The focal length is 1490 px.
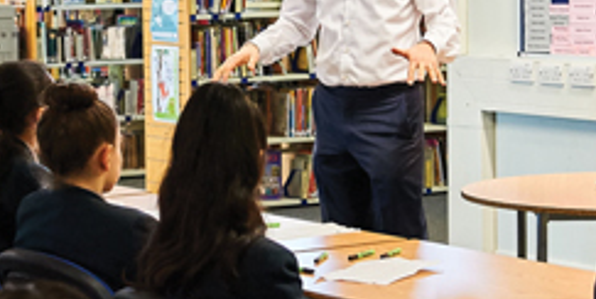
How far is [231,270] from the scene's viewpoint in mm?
2754

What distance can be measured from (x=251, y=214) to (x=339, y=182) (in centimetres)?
211

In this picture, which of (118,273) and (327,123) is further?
(327,123)

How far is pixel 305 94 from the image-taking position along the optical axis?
370 inches

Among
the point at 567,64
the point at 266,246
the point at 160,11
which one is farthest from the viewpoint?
the point at 160,11

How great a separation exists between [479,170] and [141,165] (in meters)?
4.51

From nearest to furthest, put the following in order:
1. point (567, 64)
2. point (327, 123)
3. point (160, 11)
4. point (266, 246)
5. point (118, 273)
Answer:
point (266, 246), point (118, 273), point (327, 123), point (567, 64), point (160, 11)

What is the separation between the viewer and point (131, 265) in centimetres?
328

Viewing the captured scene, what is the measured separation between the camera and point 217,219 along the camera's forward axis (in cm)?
279

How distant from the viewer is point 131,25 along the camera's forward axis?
421 inches

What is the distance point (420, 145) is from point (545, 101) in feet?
6.23

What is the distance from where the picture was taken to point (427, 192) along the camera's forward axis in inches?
383

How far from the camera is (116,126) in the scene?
3.48m

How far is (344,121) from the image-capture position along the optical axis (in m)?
4.85

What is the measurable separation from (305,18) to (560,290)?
2203mm

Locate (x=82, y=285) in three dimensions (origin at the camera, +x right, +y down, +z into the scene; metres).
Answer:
(-0.44, 0.28, 3.10)

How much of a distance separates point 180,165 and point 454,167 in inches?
168

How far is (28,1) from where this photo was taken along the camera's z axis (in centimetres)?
1057

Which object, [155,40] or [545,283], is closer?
[545,283]

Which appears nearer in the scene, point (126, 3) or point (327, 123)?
point (327, 123)

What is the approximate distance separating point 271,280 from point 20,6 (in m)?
8.24

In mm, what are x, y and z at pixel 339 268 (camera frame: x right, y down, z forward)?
(103, 293, 3665)

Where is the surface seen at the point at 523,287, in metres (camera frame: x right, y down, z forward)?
(0.52, 0.32, 3.39)
